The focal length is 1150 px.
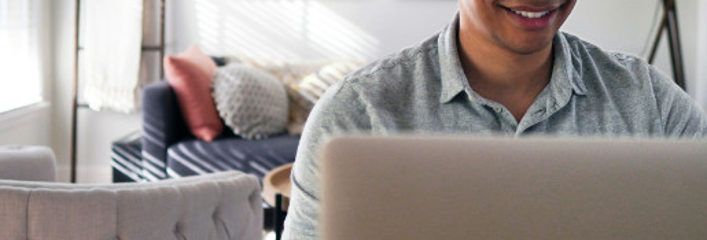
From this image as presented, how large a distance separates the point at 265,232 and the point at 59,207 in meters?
2.93

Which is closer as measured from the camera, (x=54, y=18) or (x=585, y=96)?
(x=585, y=96)

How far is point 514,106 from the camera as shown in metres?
1.53

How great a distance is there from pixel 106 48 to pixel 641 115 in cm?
455

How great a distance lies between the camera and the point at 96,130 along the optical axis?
5975 mm

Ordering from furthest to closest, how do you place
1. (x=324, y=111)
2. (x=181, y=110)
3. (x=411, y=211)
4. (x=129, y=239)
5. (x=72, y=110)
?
(x=72, y=110), (x=181, y=110), (x=129, y=239), (x=324, y=111), (x=411, y=211)

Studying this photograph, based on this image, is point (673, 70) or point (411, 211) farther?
point (673, 70)

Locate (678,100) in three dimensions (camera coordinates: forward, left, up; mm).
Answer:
(1546, -443, 26)

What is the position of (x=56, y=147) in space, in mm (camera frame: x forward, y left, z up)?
(6011, 1534, -142)

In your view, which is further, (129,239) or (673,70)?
(673,70)

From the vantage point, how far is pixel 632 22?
227 inches

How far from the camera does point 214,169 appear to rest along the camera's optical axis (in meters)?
4.86

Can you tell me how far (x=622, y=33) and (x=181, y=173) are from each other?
7.78 ft

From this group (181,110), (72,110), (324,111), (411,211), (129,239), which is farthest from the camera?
(72,110)

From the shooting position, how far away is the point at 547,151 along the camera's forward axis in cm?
84

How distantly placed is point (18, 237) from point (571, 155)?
1.52 metres

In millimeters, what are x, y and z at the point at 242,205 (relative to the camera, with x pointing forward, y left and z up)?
(2449, 236, -181)

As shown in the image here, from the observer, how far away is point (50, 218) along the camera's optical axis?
2119 mm

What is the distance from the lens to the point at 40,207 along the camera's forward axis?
2.12 m

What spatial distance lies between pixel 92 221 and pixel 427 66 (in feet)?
2.87

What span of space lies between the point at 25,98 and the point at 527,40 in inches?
180

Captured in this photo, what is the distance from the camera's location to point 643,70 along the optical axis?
1563 mm

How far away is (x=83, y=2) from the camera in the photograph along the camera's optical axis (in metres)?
5.81
